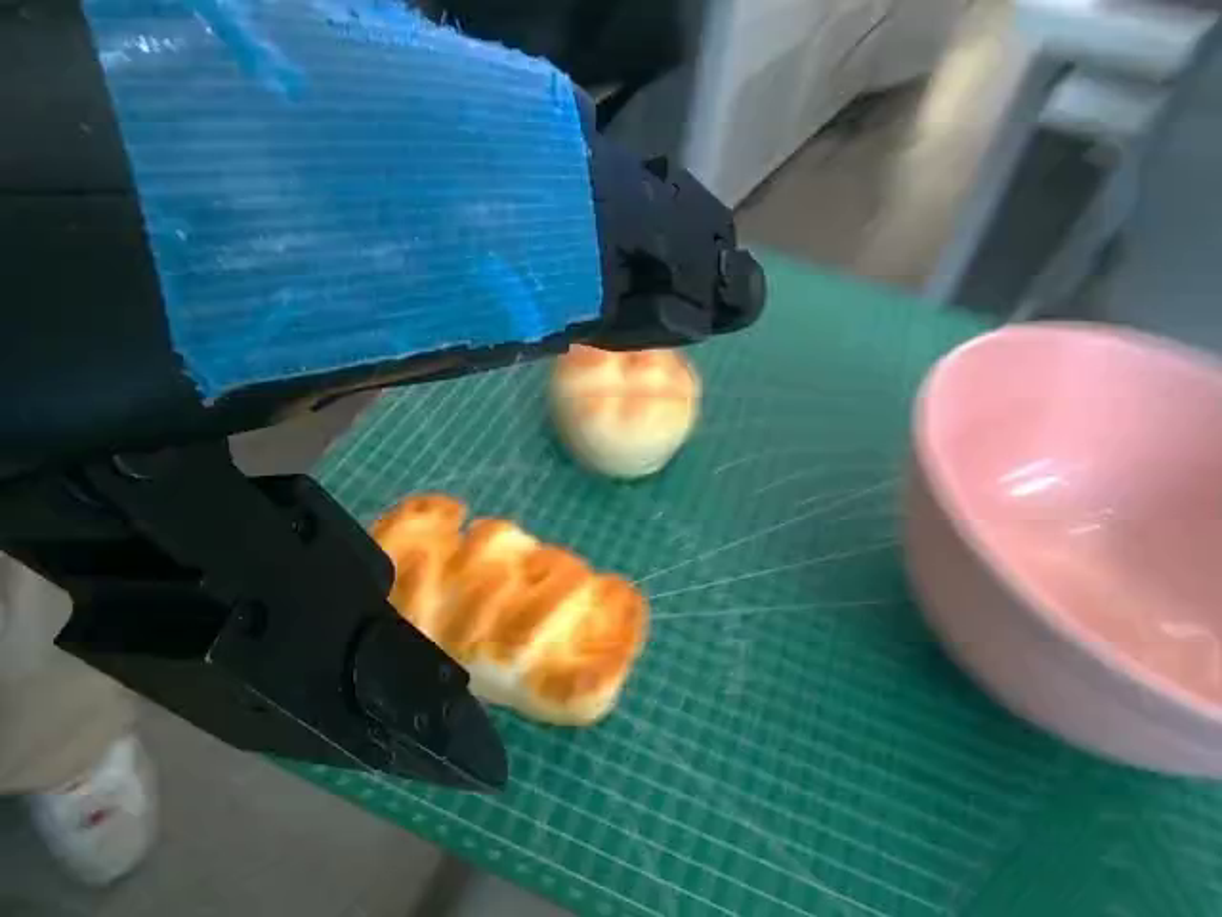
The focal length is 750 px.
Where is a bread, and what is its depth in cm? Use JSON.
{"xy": [625, 409], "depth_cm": 35.3}
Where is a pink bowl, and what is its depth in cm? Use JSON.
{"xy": [1062, 497], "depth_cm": 36.6}
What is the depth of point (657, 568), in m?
0.34
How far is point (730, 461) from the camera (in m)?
0.39
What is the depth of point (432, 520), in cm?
28.9
